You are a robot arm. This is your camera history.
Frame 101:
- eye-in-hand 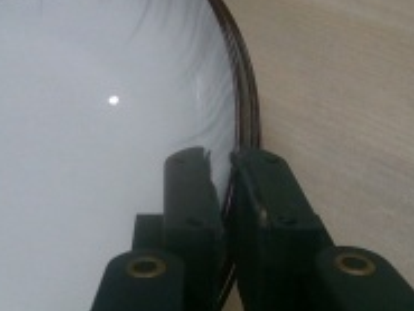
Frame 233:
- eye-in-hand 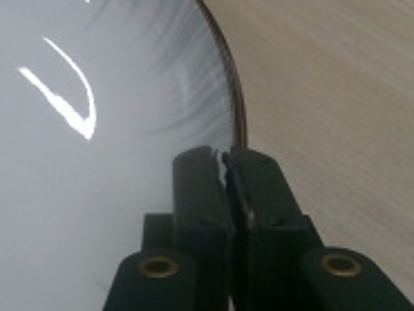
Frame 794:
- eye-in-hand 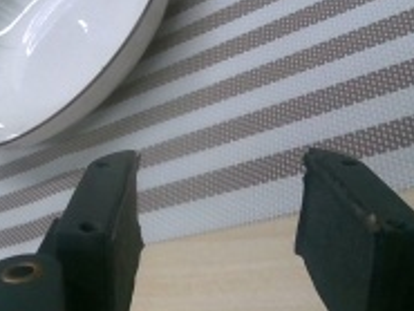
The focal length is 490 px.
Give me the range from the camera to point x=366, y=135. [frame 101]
15.1 centimeters
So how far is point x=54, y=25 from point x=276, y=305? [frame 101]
15.3 centimeters
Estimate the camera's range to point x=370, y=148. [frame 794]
17.3 centimeters
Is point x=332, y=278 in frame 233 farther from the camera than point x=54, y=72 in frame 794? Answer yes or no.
No
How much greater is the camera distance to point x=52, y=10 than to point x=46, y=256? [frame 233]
3.1 centimeters
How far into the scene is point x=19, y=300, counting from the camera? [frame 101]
15.8 centimeters
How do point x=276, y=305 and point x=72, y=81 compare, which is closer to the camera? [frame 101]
Point x=276, y=305
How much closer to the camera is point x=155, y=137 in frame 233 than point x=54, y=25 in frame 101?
3.5 centimeters
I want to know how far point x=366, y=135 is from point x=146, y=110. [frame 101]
7.2 centimeters
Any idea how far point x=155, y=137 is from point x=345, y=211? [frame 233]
6.5 centimeters
